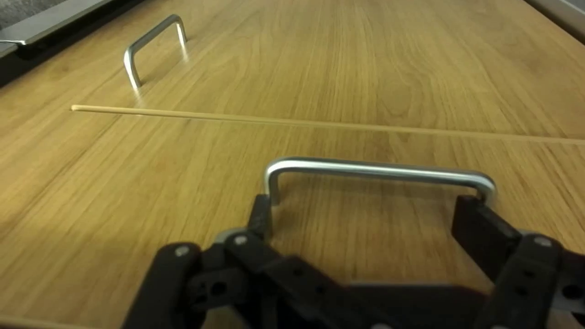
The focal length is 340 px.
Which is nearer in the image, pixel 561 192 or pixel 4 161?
pixel 561 192

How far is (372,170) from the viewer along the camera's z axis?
15.5cm

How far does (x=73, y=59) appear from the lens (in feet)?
1.109

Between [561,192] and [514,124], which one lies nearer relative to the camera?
[561,192]

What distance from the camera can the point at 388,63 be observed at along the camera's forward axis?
318 mm

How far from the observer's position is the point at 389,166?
156 millimetres

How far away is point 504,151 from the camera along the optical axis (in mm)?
211

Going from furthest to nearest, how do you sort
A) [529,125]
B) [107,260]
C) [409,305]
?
[529,125], [107,260], [409,305]

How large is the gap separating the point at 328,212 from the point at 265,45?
0.241m

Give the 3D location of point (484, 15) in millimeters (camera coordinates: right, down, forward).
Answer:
(239, -189, 422)

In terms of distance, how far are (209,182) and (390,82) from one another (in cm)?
18.2

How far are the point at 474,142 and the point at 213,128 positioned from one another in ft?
0.578

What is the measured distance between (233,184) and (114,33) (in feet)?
1.029

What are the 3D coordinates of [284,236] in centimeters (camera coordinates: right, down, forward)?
(-0.5, 3.5, 16.3)

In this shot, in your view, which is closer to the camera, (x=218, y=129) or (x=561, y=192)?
(x=561, y=192)

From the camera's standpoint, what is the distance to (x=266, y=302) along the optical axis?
0.317 ft

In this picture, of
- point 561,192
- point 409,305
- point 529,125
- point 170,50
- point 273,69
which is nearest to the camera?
point 409,305

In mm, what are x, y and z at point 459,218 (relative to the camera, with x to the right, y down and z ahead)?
(75, 24, 153)

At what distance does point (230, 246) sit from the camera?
4.41 inches

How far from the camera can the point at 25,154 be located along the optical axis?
21.7 cm

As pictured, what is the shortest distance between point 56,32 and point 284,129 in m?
0.288

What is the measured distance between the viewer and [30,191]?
0.190m

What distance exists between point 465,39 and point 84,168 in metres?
0.375
